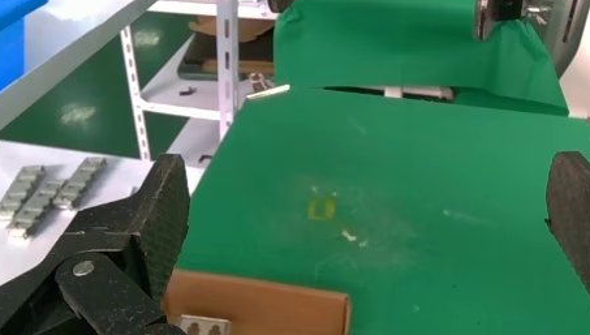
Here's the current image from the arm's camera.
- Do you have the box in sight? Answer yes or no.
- Yes.
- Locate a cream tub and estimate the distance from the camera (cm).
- Not in the image.
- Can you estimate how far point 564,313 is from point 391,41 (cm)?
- 88.0 centimeters.
